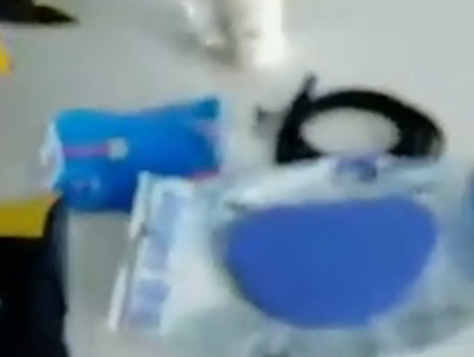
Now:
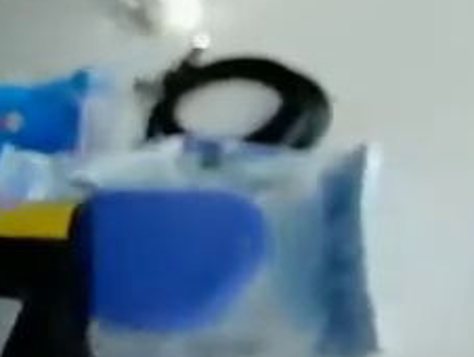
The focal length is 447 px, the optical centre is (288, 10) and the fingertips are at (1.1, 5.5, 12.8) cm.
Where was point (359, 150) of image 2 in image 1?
out of view
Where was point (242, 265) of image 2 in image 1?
[417, 259]
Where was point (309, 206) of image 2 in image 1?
[466, 204]
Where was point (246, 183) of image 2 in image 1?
[407, 191]
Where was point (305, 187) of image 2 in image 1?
[457, 191]
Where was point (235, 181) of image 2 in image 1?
[395, 190]
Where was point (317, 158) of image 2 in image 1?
[463, 167]
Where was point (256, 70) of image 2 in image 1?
[365, 102]
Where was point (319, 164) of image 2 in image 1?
[466, 171]
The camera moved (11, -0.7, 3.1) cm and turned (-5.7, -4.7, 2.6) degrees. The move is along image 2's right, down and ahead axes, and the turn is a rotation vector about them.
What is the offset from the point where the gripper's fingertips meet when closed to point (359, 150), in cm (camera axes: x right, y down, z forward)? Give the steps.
Match in image 1: out of view, so can't triangulate
Estimated depth ≈ 19.5 cm
Right of the camera ≈ 3.3 cm
Down from the camera ≈ 6.4 cm
Offset = (right, down, depth) - fingertips = (3.3, 6.4, 19.5) - (1.1, 5.5, 12.8) = (2.2, 0.9, 6.7) cm
Would the fingertips close on that exact spot? no
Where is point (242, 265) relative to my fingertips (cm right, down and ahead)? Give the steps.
Match in image 1: (417, 259)
Lens distortion: too large to triangulate
Estimated depth ≈ 16.1 cm
Right of the camera ≈ -1.9 cm
Down from the camera ≈ 10.4 cm
Offset = (right, down, depth) - fingertips = (-1.9, 10.4, 16.1) - (1.1, 5.5, 12.8) = (-3.0, 4.9, 3.3) cm
Would the fingertips close on that exact spot? no
